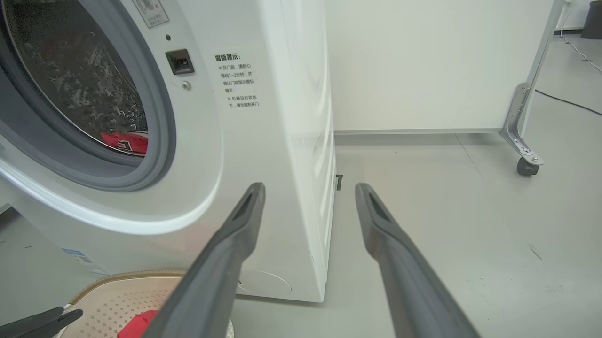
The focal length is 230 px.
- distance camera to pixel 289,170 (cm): 23.7
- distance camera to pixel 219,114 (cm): 21.0
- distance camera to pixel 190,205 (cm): 32.4
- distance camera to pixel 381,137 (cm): 90.3
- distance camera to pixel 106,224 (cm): 37.3
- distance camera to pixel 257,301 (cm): 45.9
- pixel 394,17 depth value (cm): 59.7
